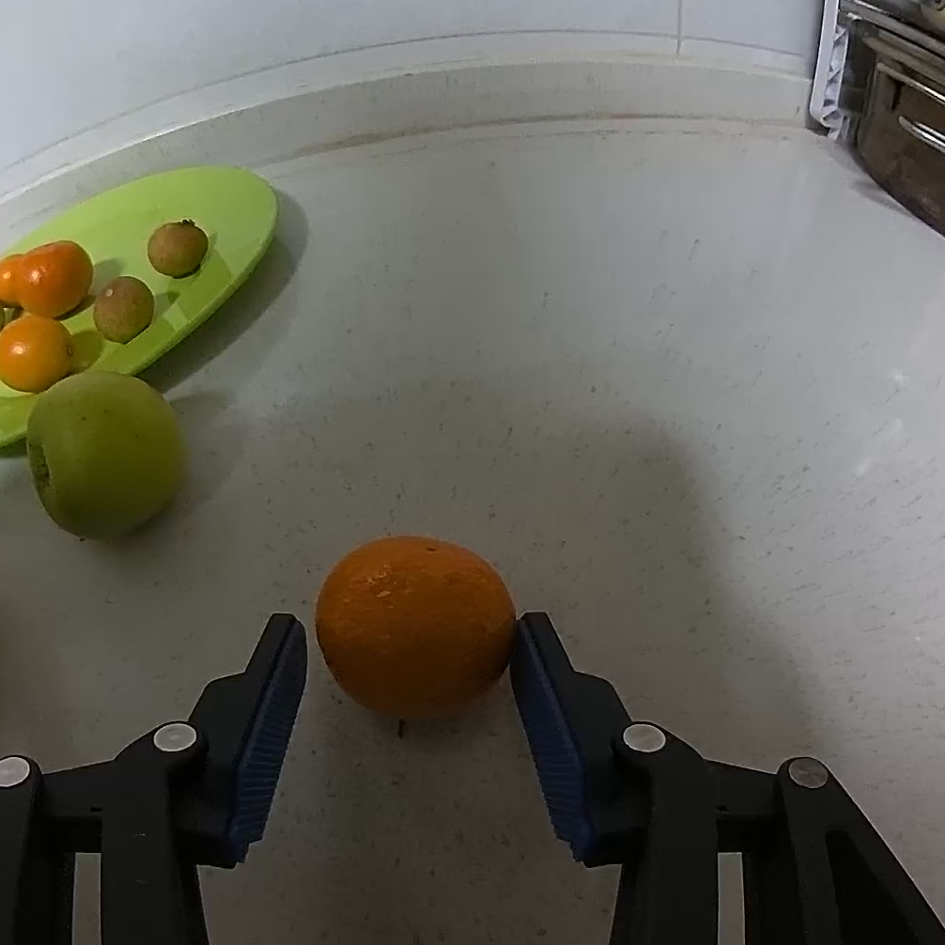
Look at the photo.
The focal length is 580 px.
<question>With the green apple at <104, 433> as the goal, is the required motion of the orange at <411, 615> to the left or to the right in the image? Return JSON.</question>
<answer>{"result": "left"}</answer>
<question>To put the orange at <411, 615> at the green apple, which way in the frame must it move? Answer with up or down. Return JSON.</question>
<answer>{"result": "up"}</answer>
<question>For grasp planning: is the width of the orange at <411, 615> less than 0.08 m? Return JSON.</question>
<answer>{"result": true}</answer>
